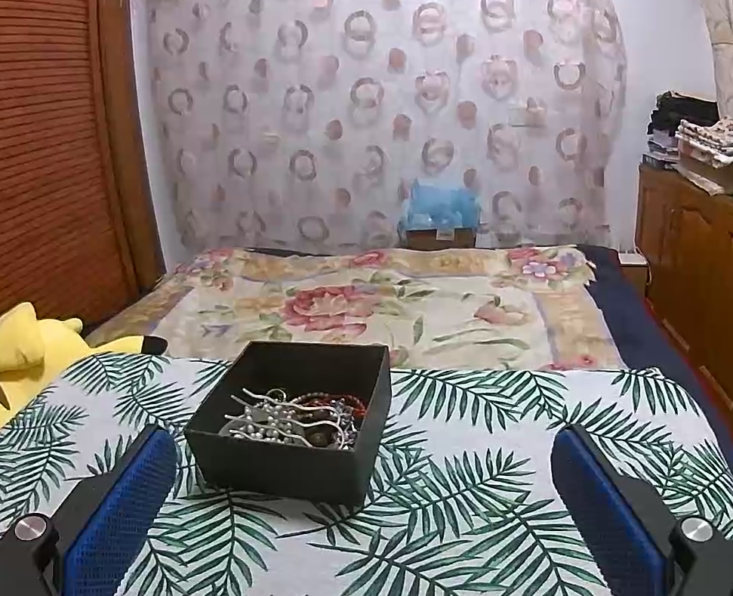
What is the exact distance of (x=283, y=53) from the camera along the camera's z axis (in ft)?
6.467

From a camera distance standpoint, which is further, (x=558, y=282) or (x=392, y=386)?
(x=558, y=282)

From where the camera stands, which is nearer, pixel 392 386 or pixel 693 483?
pixel 693 483

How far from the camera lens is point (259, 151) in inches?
85.64

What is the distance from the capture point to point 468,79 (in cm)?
192.9

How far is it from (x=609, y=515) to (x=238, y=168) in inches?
92.98

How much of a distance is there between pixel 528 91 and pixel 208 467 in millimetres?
2082

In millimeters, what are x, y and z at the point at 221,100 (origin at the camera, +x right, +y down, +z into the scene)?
(-719, -985, 2090)

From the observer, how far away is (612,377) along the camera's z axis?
399 mm

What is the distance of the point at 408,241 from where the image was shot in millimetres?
2074

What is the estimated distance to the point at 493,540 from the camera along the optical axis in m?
0.263

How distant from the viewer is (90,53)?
3.657 feet

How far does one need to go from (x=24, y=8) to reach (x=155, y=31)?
135.2 centimetres

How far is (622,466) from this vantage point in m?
0.299

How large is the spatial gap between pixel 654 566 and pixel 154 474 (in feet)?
0.338

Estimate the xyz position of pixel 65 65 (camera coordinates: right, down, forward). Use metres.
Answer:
(-0.874, -0.679, 1.019)

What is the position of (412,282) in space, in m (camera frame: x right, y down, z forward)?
(0.136, -0.045, 1.376)

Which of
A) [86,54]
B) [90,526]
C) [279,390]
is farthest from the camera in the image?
[86,54]

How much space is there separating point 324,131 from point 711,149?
167.6 centimetres

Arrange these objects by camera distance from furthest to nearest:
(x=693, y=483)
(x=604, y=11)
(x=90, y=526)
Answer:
(x=604, y=11)
(x=693, y=483)
(x=90, y=526)

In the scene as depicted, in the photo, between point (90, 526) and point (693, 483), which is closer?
point (90, 526)

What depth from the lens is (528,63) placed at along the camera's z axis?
183.3 centimetres

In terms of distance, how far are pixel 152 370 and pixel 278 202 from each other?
1.873 meters
